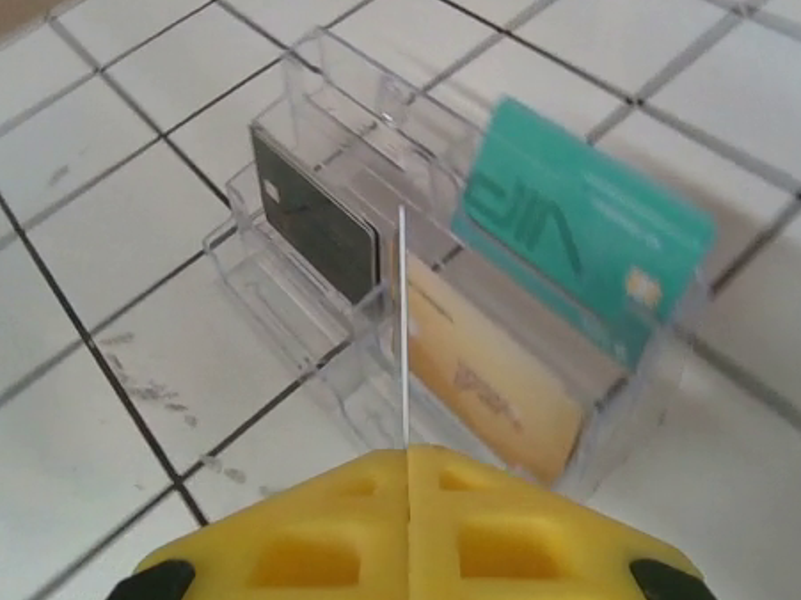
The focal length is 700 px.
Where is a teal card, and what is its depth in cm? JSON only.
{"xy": [585, 231], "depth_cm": 22.6}
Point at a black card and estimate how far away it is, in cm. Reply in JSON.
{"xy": [336, 240], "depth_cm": 28.9}
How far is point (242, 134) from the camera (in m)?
0.424
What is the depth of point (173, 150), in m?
0.427
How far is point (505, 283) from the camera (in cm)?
25.1
